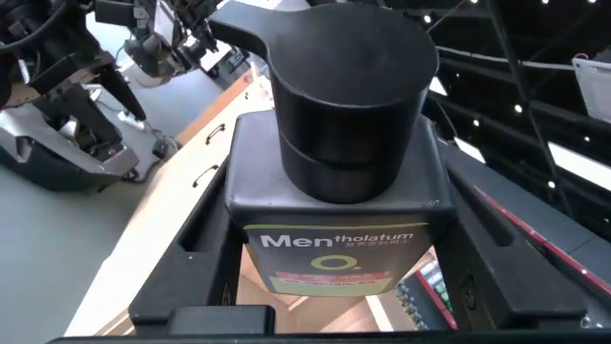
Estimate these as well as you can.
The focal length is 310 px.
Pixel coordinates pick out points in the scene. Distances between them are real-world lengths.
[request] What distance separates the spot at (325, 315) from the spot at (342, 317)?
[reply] 5.6 cm
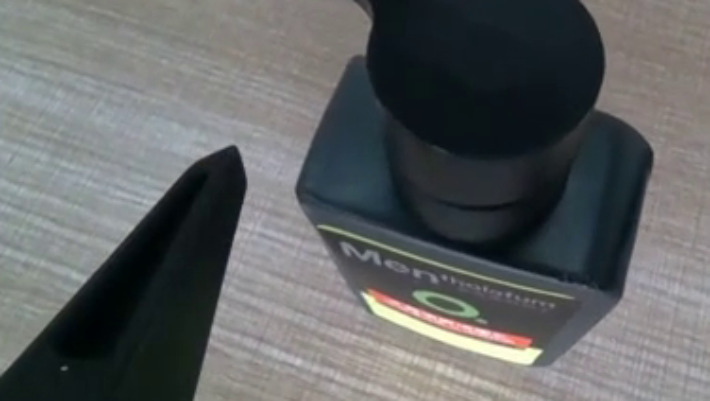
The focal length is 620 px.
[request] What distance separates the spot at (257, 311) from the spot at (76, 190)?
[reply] 8.4 cm
